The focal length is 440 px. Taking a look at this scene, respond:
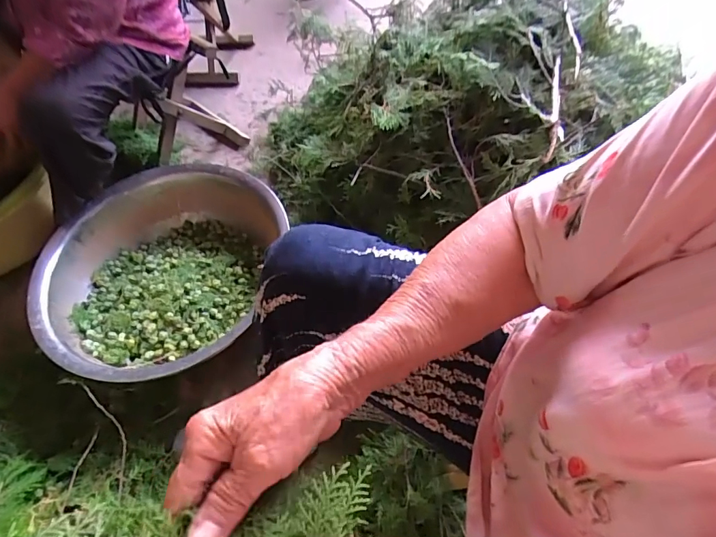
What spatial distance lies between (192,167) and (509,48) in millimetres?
617

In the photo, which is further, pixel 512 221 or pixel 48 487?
pixel 48 487

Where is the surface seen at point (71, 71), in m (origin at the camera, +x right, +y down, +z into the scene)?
(-0.476, -0.328, 0.730)

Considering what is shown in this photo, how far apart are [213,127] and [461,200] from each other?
735mm

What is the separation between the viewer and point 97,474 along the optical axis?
2.194ft

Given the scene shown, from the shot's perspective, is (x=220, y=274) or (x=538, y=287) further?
(x=220, y=274)

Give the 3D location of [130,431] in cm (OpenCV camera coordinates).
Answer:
(-37.8, 27.2, 72.9)

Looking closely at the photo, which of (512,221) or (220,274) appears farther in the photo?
(220,274)

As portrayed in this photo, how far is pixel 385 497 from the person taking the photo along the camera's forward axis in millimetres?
604

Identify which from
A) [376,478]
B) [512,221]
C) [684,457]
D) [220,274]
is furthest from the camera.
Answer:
[220,274]

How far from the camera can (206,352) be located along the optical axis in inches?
26.22

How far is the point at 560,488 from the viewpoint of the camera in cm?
26.3

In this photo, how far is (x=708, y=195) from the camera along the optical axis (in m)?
0.209

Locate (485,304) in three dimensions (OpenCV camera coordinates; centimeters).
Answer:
(8.8, 2.5, 30.2)

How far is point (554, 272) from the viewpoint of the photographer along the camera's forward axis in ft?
0.964

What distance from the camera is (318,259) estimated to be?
421mm

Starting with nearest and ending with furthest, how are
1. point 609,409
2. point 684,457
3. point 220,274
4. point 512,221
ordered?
point 684,457 < point 609,409 < point 512,221 < point 220,274

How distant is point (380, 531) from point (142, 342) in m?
0.501

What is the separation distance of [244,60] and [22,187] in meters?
0.714

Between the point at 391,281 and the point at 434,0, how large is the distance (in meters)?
0.733

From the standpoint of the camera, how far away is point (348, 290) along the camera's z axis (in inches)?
16.52

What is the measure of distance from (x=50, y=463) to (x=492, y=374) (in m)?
0.702

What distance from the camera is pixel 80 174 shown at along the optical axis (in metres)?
0.763
